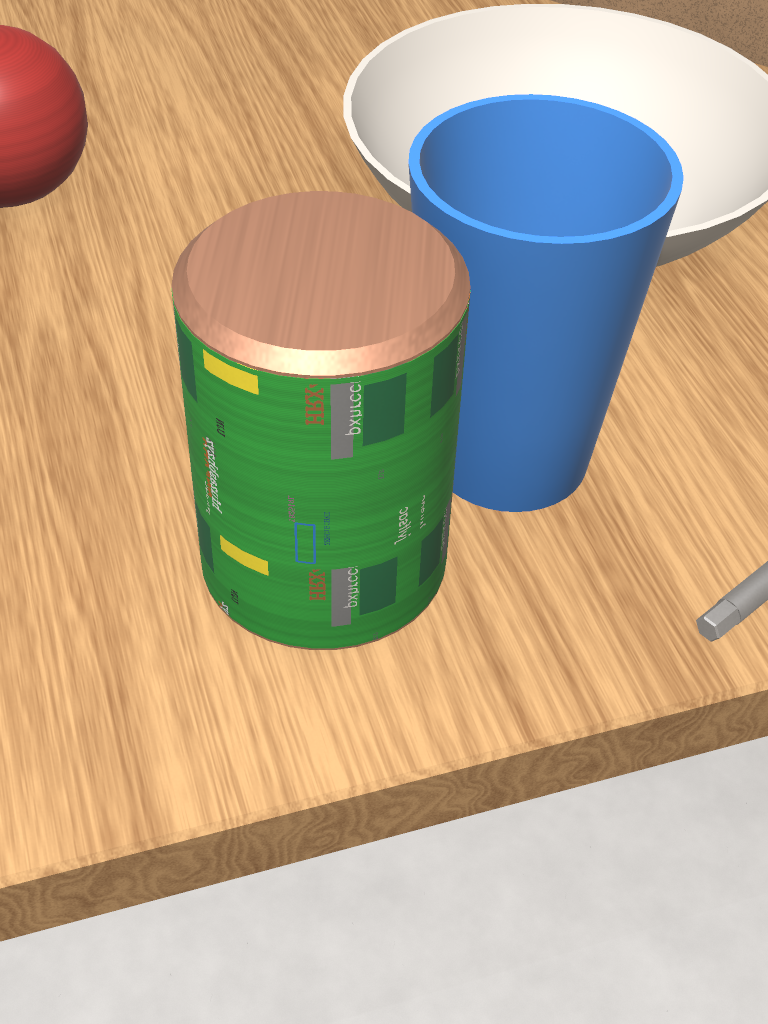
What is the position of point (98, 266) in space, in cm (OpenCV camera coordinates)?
(-10.9, -9.3, 51.2)

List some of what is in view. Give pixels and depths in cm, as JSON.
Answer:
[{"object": "cup", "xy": [543, 287], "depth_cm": 35.3}]

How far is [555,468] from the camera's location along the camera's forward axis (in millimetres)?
415

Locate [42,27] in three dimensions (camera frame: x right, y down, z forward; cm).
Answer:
(-16.3, -23.1, 64.3)

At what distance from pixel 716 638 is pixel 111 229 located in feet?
0.951

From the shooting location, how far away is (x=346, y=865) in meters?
1.198

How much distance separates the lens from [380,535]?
35.3 cm

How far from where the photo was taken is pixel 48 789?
0.354 meters

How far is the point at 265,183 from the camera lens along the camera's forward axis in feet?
1.821

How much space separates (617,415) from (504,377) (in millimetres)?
92

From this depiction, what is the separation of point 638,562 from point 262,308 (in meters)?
0.157

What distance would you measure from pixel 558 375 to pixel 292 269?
0.294ft

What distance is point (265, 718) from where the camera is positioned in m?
0.371

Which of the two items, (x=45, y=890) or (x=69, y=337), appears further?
(x=69, y=337)

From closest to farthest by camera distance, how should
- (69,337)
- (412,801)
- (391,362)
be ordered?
(391,362) < (412,801) < (69,337)

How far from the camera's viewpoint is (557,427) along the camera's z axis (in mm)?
398

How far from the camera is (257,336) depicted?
312 mm

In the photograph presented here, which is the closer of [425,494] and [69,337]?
[425,494]
